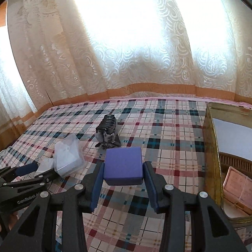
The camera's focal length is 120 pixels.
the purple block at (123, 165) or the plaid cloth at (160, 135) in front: purple block
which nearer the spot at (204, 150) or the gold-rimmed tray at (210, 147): gold-rimmed tray at (210, 147)
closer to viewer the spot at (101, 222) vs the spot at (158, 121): spot at (101, 222)
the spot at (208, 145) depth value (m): 0.143
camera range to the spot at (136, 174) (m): 0.101
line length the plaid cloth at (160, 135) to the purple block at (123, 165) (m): 0.122
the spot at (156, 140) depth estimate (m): 0.204
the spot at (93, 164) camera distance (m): 0.185
